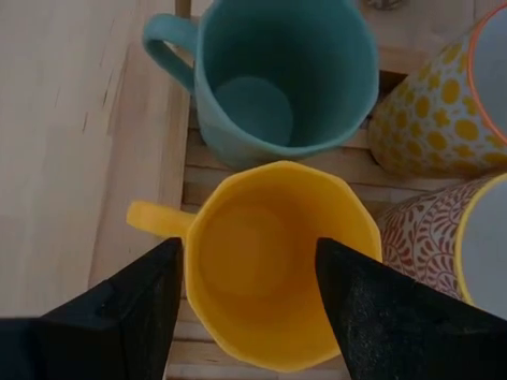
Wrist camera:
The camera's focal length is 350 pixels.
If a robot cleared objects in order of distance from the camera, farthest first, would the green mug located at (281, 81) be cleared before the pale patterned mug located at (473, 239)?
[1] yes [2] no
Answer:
[1] yes
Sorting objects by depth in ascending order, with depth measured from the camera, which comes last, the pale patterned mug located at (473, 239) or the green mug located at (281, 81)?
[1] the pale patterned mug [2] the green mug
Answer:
[2] the green mug
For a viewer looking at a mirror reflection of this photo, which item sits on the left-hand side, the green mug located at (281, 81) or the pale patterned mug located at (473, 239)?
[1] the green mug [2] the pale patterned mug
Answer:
[2] the pale patterned mug
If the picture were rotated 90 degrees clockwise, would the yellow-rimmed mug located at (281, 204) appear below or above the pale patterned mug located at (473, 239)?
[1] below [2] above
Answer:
[2] above
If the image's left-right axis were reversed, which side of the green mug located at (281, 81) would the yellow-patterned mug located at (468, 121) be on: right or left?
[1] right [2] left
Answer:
[2] left
